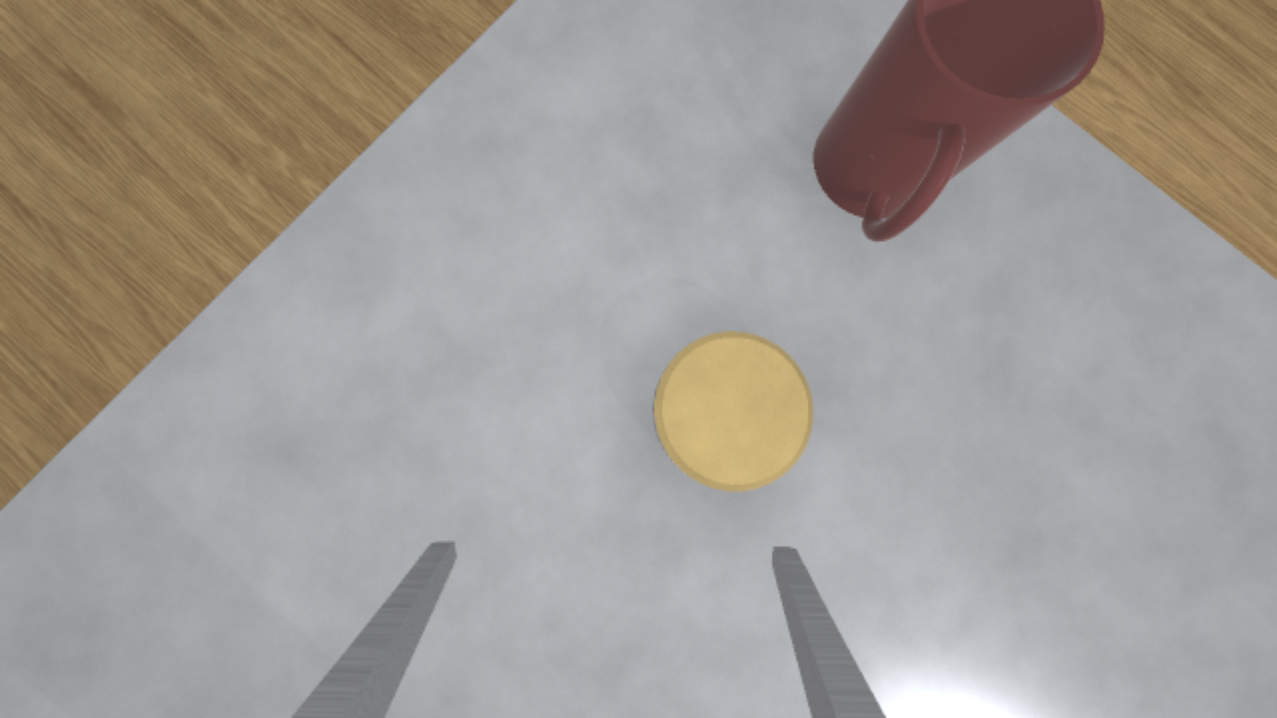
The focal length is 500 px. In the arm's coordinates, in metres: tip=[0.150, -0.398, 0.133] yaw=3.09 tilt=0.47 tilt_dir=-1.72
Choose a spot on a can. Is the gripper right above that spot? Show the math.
Can: at (733, 411)
Where the gripper would land: (623, 471)
Gap right in the image: about 0.058 m
Gap up in the image: about 0.035 m
Image right, in the arm's axes = (cos(yaw), sin(yaw)) = (cos(3.09), sin(3.09)) = (-0.999, 0.052)
Image up, in the arm's axes = (-sin(yaw), cos(yaw)) = (-0.052, -0.999)
Move = gap right * image right + gap up * image up = 0.058 * (-0.999, 0.052) + 0.035 * (-0.052, -0.999) = (-0.060, -0.032) m
Goal = tip + move = (0.150, -0.398) + (-0.060, -0.032) = (0.090, -0.430) m
Distance to move = sqrt((-0.060)^2 + (-0.032)^2) = 0.068 m
Lined up (within 0.02 m)? 0.068 >= 0.02, so no
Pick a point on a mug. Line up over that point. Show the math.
Mug: at (940, 106)
Where the gripper would land: (623, 471)
Gap right in the image: about 0.135 m
Gap up in the image: about 0.162 m
Image right, in the arm's axes = (cos(yaw), sin(yaw)) = (cos(3.09), sin(3.09)) = (-0.999, 0.052)
Image up, in the arm's axes = (-sin(yaw), cos(yaw)) = (-0.052, -0.999)
Move = gap right * image right + gap up * image up = 0.135 * (-0.999, 0.052) + 0.162 * (-0.052, -0.999) = (-0.143, -0.155) m
Goal = tip + move = (0.150, -0.398) + (-0.143, -0.155) = (0.007, -0.553) m
Distance to move = sqrt((-0.143)^2 + (-0.155)^2) = 0.211 m
Lined up before the move (within 0.02 m)? 0.211 >= 0.02, so no
